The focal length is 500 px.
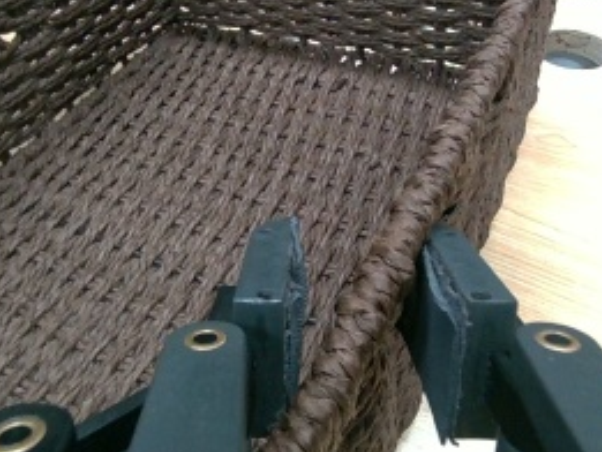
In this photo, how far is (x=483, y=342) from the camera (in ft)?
0.233

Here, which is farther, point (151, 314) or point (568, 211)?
point (568, 211)

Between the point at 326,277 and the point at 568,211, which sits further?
the point at 568,211

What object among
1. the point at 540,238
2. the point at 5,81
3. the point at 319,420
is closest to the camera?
the point at 319,420

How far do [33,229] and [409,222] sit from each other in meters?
0.223

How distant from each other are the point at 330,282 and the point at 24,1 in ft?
0.717

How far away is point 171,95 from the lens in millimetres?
306

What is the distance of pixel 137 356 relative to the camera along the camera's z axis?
20.2cm

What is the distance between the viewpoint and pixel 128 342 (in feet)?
0.678

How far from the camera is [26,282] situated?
23.2 centimetres

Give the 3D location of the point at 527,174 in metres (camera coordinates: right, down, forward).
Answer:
(0.121, -0.028, 0.266)

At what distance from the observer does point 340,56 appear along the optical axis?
0.302m

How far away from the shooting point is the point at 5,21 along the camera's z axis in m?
0.260

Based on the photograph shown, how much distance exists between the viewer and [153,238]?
23.9cm

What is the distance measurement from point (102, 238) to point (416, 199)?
0.626 ft

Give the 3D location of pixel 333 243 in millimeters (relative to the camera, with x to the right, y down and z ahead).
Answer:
(15, 8, 224)

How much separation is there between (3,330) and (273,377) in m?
0.191

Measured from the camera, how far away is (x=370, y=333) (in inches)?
3.09

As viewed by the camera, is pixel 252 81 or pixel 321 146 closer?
pixel 321 146

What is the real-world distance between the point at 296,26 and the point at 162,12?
9.7 cm

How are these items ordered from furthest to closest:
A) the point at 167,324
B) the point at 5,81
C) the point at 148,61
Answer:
the point at 148,61 → the point at 5,81 → the point at 167,324

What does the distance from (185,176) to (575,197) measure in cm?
20.0

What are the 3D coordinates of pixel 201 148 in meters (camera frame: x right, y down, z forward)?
(-0.054, -0.042, 0.273)
